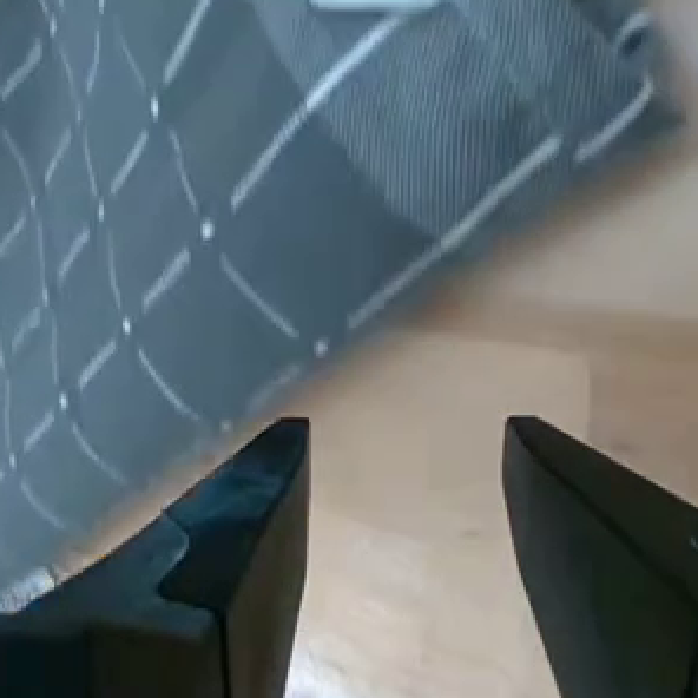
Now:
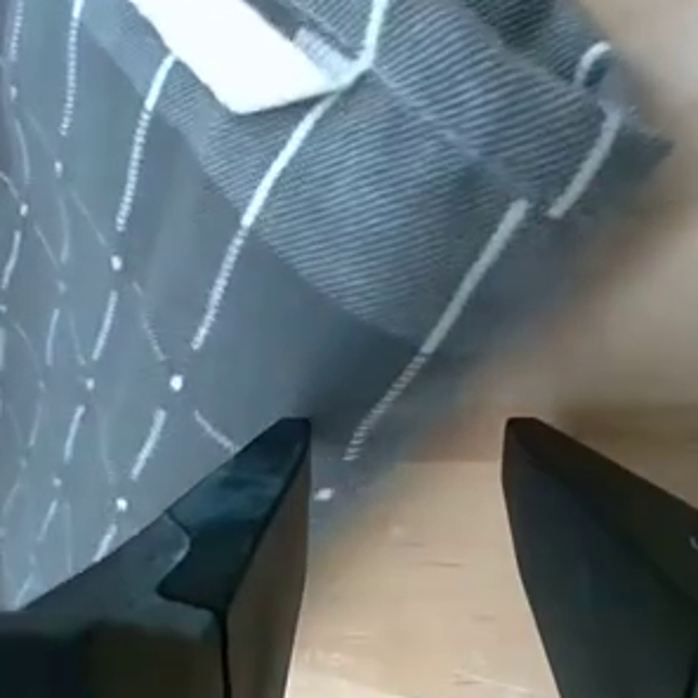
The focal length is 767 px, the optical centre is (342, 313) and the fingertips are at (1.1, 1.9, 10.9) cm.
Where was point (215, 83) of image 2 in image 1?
out of view
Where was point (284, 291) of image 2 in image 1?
[332, 175]
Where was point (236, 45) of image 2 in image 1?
out of view
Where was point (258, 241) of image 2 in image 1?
[317, 125]
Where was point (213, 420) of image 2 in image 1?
[241, 271]
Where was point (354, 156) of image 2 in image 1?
[423, 72]
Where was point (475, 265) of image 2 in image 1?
[502, 182]
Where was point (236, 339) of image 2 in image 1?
[276, 206]
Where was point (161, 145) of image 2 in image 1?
[227, 11]
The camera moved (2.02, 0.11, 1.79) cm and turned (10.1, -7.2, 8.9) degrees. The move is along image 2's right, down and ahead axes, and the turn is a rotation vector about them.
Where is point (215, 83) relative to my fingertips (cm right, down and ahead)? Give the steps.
Same point in image 1: out of view, so can't triangulate
Depth ≈ 11.0 cm
Right of the camera = (x - centre x) * depth / focal length = (215 - 342) * 11.0 / 767 = -1.8 cm
Down from the camera = (y - centre y) * depth / focal length = (83 - 313) * 11.0 / 767 = -3.3 cm
From the fingertips = (right, down, depth) - fingertips = (-1.8, -3.3, 11.0) - (1.1, 1.9, 10.9) = (-2.9, -5.2, 0.1) cm
Would the fingertips close on that exact spot? no
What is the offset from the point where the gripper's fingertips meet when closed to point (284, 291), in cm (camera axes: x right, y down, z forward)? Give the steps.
Same point in image 1: (332, 175)
Lens distortion: small
Corrected for the turn = (332, 175) rotated by (-10.1, 7.2, -8.9) degrees = (417, 307)
Parallax in x = 417 - 284 = 133 px
Pixels from centre = 417 - 342 = 75 px
Depth = (focal length * move right - pixels from centre * move ahead) / parallax = (767 * 2.02 - 75 * 1.79) / 133 = (1549.34 - 134.25) / 133 = 1415.09 / 133 = 10.6 cm
Right of the camera = (x - centre x) * depth / focal length = (284 - 342) * 10.6 / 767 = -0.8 cm
Down from the camera = (y - centre y) * depth / focal length = (291 - 313) * 10.6 / 767 = -0.3 cm
From the fingertips = (right, down, depth) - fingertips = (-0.8, -0.3, 10.6) - (1.1, 1.9, 10.9) = (-1.9, -2.2, -0.3) cm
Would the fingertips close on that exact spot? no
